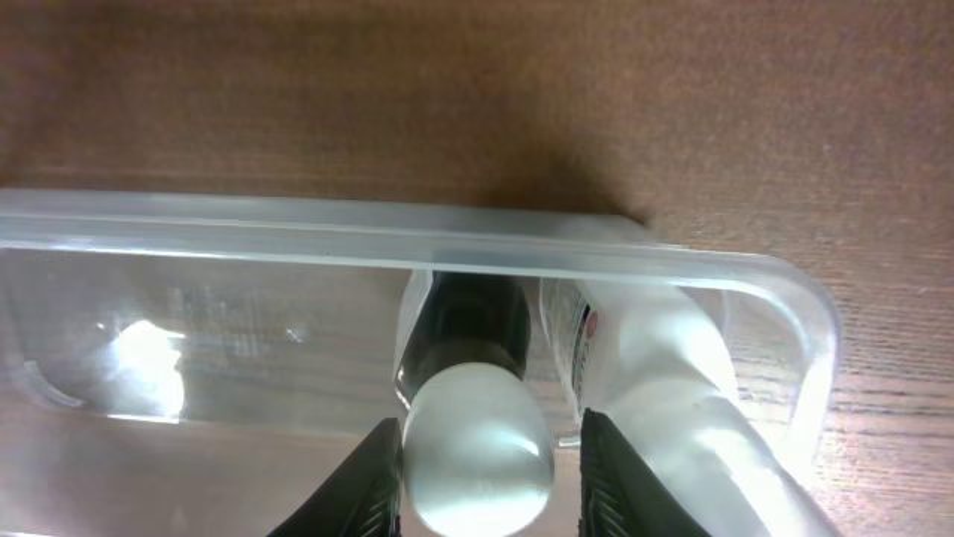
the white bottle at (641,352) alignment move from the tool axis - 4.1 cm right and 0.4 cm up.
axial distance tip to the container at (200,306) - 12.1 cm.
the container at (200,306) lateral position vs fingertips - 12.6 cm left.
